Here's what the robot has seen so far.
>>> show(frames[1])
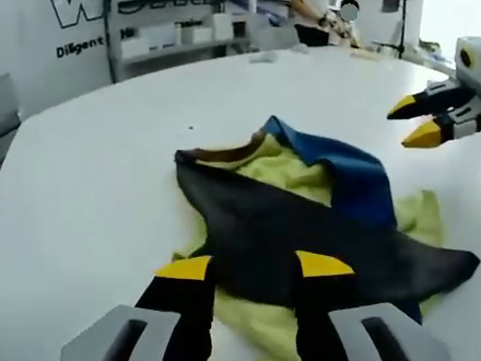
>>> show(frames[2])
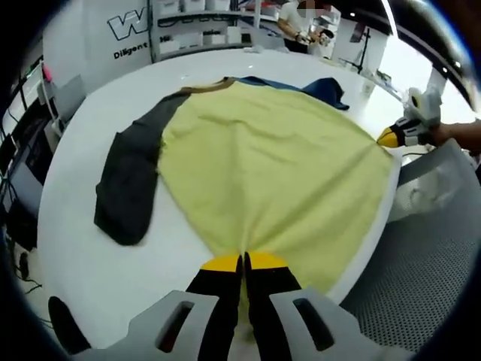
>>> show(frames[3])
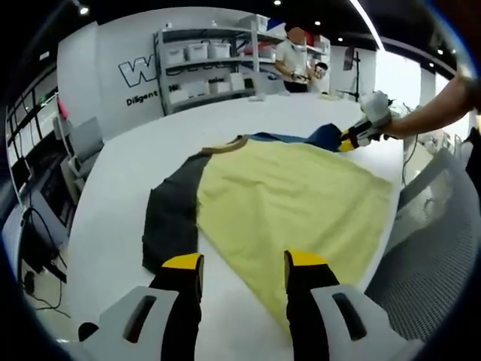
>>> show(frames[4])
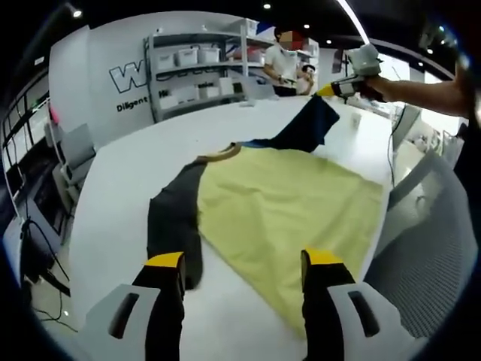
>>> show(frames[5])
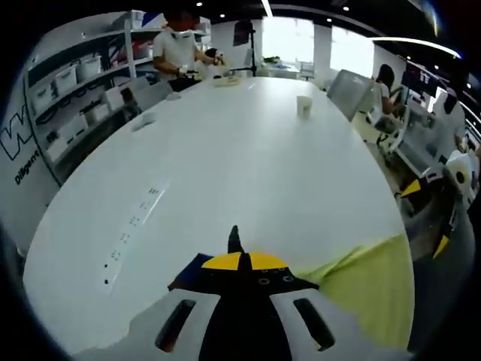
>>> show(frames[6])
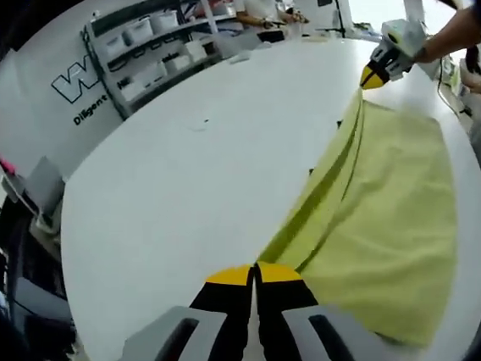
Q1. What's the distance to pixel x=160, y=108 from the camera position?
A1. About 58.6 cm from the camera.

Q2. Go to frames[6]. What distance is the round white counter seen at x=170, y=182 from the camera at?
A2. The round white counter seen at x=170, y=182 sits about 26.8 cm away.

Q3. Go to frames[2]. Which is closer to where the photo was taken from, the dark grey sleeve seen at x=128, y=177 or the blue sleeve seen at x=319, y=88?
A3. It's the dark grey sleeve.

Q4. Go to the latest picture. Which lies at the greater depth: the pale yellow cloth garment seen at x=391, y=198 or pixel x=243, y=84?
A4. Pixel x=243, y=84 sits farther back.

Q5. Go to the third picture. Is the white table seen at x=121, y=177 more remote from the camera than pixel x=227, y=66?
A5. No.

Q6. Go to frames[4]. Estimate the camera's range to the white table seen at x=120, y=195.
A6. 31.2 cm.

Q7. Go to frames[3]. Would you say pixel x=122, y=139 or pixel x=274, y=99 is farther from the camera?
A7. Pixel x=274, y=99 is further away.

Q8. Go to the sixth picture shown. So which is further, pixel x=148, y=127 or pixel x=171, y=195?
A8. I'd go with pixel x=148, y=127.

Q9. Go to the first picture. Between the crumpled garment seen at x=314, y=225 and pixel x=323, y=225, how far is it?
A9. 0.9 cm or so.

